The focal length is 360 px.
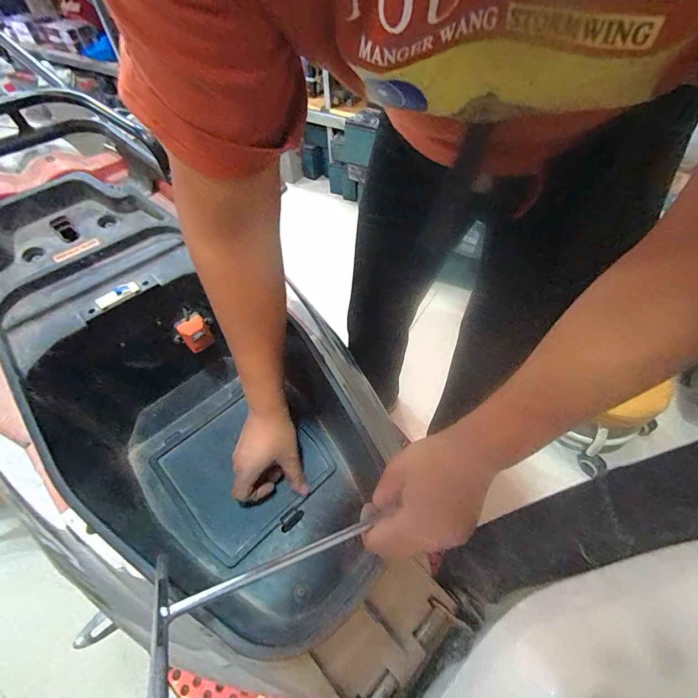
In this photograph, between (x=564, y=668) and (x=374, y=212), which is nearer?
(x=564, y=668)

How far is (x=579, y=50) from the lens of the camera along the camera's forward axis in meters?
0.174

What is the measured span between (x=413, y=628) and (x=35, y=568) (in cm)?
110.2

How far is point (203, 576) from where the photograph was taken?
0.423 m

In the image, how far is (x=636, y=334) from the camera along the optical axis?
0.236 meters

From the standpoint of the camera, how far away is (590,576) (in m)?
0.201

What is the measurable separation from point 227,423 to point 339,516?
0.210 m

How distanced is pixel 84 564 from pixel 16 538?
3.020 feet

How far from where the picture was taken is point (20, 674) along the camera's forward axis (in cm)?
74.0

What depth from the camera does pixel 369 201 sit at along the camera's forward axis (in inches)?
24.61

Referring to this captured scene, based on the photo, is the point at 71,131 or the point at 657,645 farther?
the point at 71,131

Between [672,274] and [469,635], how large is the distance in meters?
0.293

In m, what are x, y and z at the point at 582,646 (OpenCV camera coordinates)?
(0.128, 0.163, 0.197)

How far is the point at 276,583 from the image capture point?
41.9 centimetres

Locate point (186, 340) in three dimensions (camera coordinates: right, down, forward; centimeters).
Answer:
(-21.5, -1.1, 47.4)

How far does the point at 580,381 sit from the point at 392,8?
0.250m

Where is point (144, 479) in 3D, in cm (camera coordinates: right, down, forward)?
(-27.4, 17.5, 47.9)

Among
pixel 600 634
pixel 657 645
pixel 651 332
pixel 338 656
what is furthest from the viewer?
pixel 338 656

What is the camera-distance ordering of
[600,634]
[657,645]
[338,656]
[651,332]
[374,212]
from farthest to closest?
1. [374,212]
2. [338,656]
3. [651,332]
4. [600,634]
5. [657,645]

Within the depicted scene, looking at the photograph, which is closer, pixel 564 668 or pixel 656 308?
pixel 564 668

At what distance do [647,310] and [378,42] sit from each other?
0.753 ft

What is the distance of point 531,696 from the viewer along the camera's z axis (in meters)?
0.207

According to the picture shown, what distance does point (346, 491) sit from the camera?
485 mm
